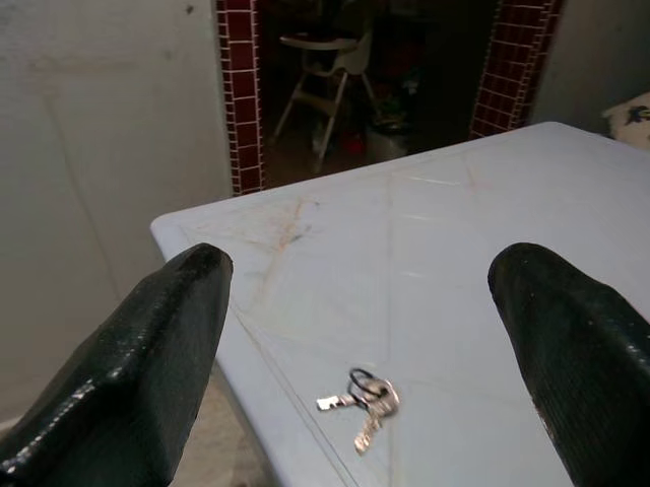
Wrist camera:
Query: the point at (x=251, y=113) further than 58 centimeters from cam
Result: Yep.
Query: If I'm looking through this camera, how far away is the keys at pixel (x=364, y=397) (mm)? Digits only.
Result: 276
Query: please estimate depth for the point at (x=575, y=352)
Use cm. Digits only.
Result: 7.0
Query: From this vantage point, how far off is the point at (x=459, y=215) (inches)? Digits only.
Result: 19.2
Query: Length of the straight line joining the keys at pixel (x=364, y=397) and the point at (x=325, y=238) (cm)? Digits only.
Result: 19.5
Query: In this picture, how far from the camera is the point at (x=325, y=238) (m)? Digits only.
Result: 0.438
